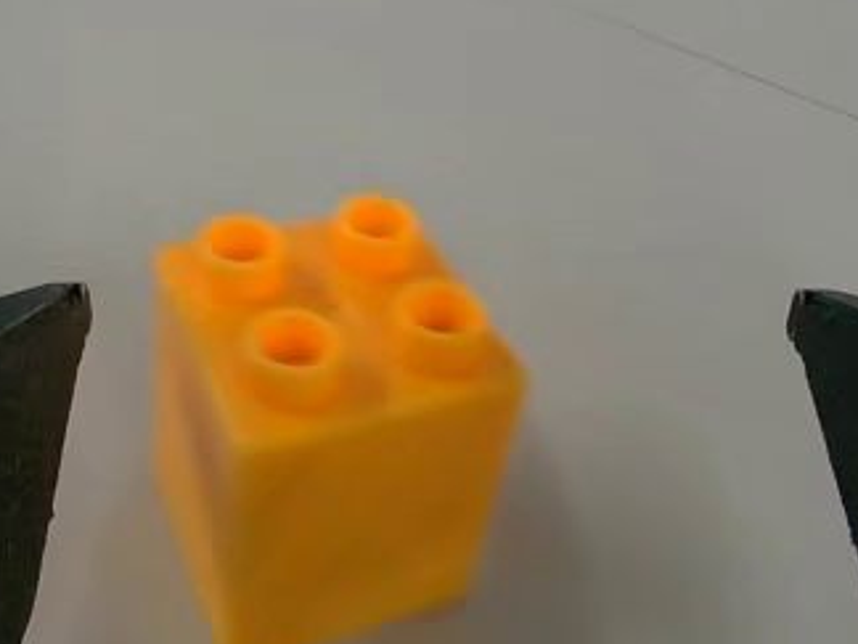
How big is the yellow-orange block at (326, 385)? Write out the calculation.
Physical size ≈ 5.1 cm
Edge pixels: (273, 224), (405, 619)
Size in the image = √((405 - 273)² + (619 - 224)²) = 416 px
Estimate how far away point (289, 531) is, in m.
0.11
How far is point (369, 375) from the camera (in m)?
0.11
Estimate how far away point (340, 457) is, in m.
0.11
